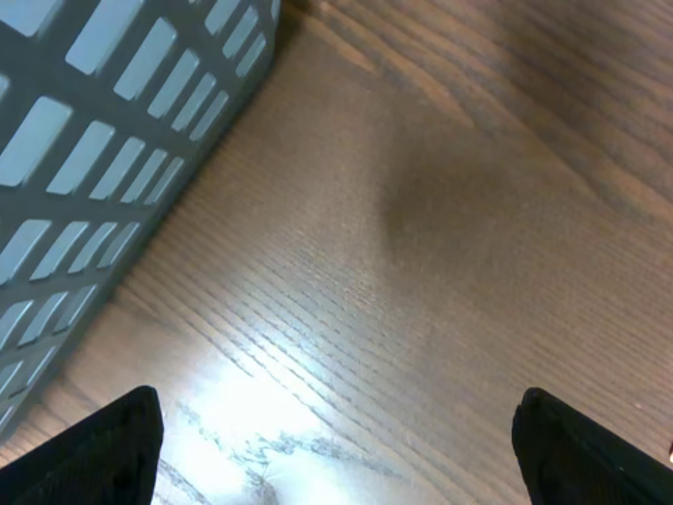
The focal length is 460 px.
> I need the actual distance from the spot at <593, 335> to the spot at <578, 101>, not the on-screen one.
Around 12.6 cm.
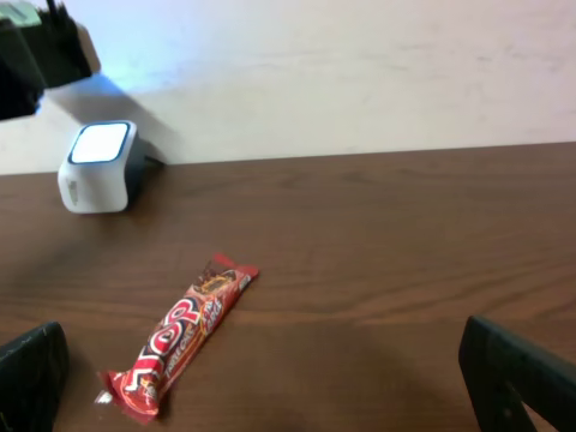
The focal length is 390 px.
> I need the actual distance from the spot at <88, 393> to the spot at <505, 209>, not the on-screen one.
Around 44.5 cm.
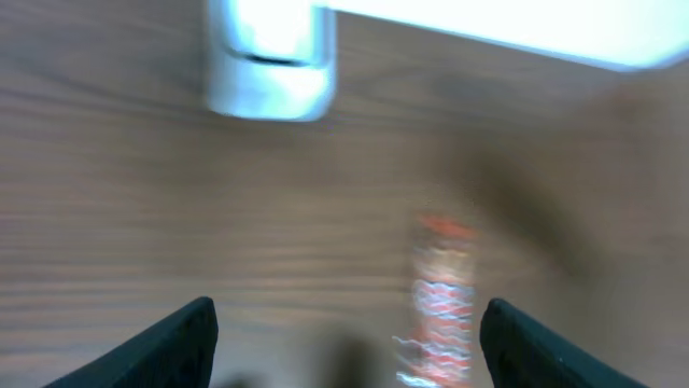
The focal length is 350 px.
> I need the actual distance from the spot at <104, 324> to the spot at <228, 64>, not the on-screen one.
Around 25.7 cm.
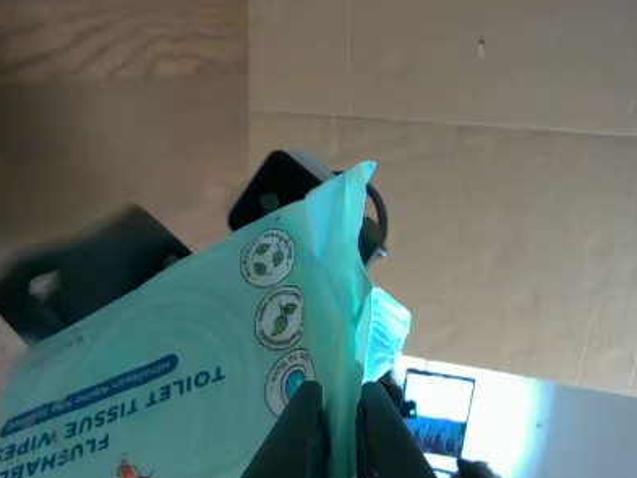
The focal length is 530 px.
> I need the actual distance from the spot at <441, 281> to the spot at <0, 177>, not the on-screen one.
Around 65.9 cm.
